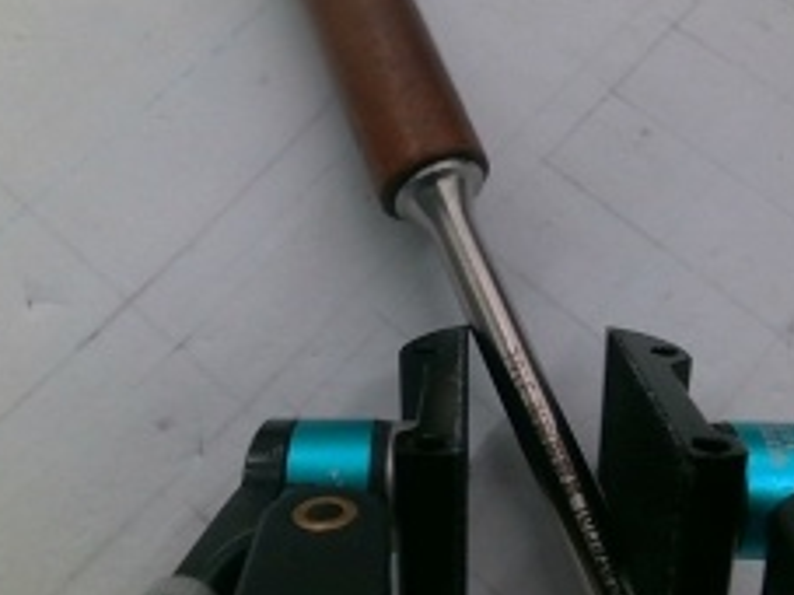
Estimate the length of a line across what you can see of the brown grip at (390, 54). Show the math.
Physical span ≈ 1.7 cm
Endpoints: (334, 77), (432, 38)
Span in the image = sqrt((432 - 334)^2 + (77 - 38)^2) = 105 px
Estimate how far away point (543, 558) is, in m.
0.11
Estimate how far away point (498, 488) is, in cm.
10.7
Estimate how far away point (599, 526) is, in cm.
8.7
